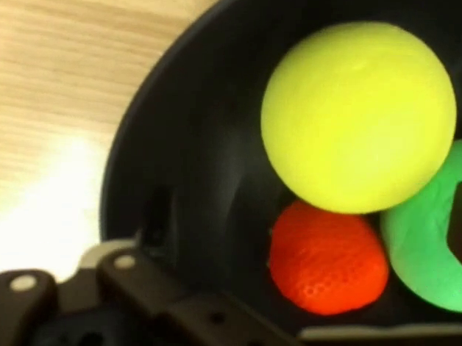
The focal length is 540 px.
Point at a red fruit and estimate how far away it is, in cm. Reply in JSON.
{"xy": [326, 260], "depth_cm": 18.7}
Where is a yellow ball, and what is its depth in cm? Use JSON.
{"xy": [358, 117], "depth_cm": 14.5}
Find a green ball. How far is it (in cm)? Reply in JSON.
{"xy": [421, 230], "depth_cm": 17.8}
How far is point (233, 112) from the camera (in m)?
0.183
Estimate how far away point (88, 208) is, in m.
0.216
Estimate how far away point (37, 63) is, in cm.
19.3
